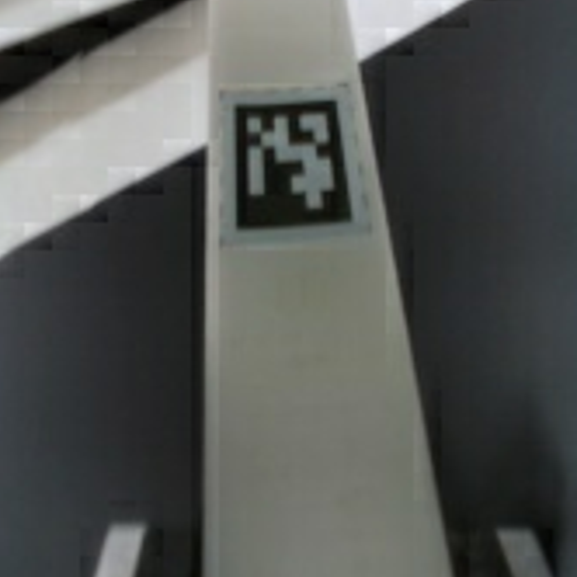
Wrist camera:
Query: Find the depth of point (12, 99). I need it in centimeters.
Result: Its depth is about 22.2 cm.
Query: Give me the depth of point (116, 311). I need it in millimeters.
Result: Roughly 273 mm from the viewpoint.
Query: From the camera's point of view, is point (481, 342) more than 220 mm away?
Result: yes
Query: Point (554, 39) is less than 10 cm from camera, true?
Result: no
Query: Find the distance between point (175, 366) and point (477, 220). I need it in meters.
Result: roughly 0.165 m
